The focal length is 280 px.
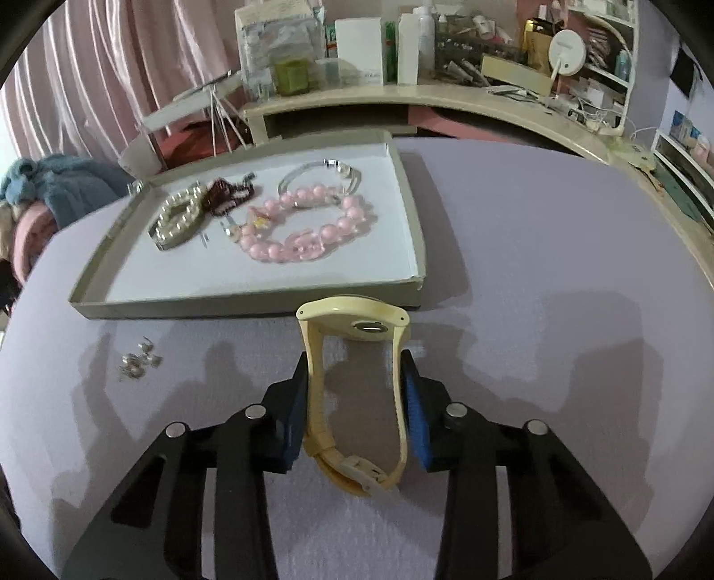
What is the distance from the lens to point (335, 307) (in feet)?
0.356

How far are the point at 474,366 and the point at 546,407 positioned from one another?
48 millimetres

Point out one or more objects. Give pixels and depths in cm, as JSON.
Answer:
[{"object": "tray", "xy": [249, 303], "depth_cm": 14.1}, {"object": "yellow watch", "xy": [352, 352], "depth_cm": 13.9}]

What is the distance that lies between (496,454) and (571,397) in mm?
89

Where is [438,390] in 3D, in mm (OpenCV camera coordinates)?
(29, 35, 89)

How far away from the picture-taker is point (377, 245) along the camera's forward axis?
180 millimetres

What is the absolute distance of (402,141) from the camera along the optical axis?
0.281 meters

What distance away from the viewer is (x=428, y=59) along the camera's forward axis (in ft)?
1.916

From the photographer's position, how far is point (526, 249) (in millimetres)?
171

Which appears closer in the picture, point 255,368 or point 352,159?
point 255,368

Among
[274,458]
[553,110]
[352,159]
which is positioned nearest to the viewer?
[274,458]

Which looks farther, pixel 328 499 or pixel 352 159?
pixel 352 159

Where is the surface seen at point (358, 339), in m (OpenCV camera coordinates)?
(0.001, 0.024, 0.133)

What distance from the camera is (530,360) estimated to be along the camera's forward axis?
4.91 inches

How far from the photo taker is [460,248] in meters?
0.175

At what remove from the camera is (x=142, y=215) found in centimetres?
24.5

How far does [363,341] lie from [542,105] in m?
0.806

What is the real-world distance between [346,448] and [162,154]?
0.741 meters
